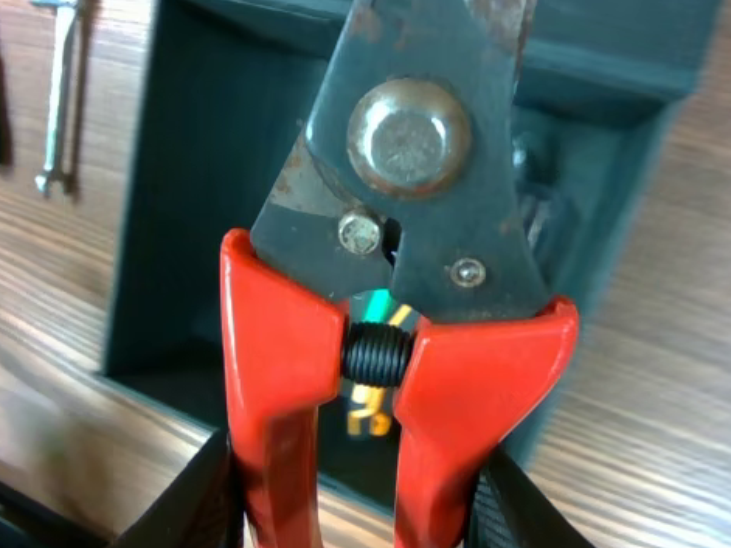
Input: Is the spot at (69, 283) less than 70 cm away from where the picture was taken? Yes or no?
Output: yes
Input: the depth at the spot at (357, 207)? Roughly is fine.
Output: The depth is 7 cm.
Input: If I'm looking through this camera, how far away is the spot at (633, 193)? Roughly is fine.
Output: Looks like 16 cm.
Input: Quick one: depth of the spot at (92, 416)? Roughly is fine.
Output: About 35 cm.
